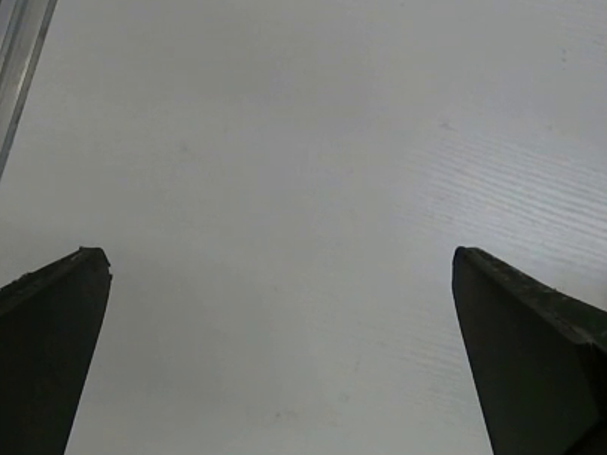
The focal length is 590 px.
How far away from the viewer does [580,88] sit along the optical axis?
342mm

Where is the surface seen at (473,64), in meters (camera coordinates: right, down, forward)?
(0.102, -0.097, 0.344)

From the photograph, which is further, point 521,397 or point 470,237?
point 470,237

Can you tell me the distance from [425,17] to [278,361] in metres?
0.222

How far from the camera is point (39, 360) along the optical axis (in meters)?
0.115

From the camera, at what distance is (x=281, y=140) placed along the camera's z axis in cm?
34.5

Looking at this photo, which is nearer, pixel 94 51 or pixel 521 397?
pixel 521 397

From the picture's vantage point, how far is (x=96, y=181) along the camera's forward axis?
0.347 metres

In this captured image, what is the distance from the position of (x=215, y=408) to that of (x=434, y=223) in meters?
0.166

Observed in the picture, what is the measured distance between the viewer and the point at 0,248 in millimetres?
347

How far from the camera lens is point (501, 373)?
0.387 ft

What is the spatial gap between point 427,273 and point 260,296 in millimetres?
98

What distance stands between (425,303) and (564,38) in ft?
0.587

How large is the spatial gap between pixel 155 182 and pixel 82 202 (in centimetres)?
4.6

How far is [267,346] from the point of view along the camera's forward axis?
1.122 feet

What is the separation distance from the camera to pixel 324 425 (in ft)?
1.116

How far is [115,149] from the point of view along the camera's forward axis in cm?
34.7

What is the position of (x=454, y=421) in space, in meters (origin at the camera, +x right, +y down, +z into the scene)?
(0.086, 0.110, 0.339)

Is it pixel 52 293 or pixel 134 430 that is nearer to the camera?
pixel 52 293

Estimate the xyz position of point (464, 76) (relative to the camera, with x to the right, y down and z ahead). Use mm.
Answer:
(96, -90, 344)

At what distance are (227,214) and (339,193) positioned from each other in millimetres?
67
